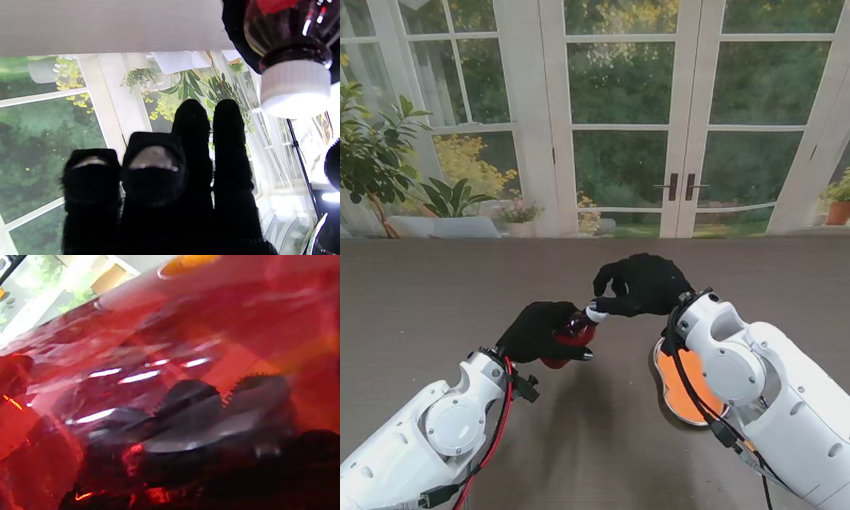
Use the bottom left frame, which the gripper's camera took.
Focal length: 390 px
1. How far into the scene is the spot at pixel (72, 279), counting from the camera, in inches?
Maybe 36.0 in.
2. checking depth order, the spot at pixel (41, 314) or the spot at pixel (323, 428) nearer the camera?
Going with the spot at pixel (323, 428).
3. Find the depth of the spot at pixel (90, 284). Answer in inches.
Maybe 35.5 in.
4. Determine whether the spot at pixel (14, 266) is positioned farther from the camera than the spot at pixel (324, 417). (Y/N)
Y.
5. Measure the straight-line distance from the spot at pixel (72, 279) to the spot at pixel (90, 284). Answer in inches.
It's about 2.0 in.
